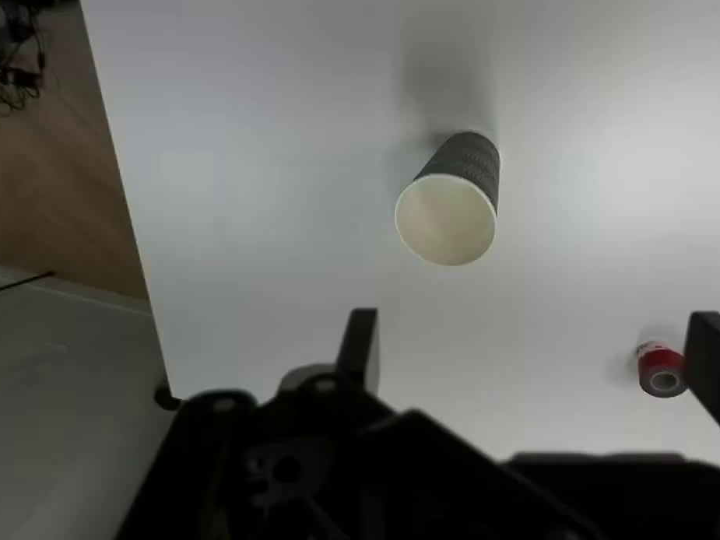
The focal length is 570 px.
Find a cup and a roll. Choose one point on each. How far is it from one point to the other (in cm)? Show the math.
Cup: at (456, 201), depth ≈ 55.8 cm
Roll: at (659, 369), depth ≈ 63.7 cm
Offset across the image ≈ 29.2 cm
Depth offset = 63.7 − 55.8 = 7.9 cm
Straight-line distance = √(offset across the image² + depth offset²) = √(29.2² + 7.9²) = 30.2 cm
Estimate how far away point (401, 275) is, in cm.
68.7
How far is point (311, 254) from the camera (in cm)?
69.7
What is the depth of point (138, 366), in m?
1.774
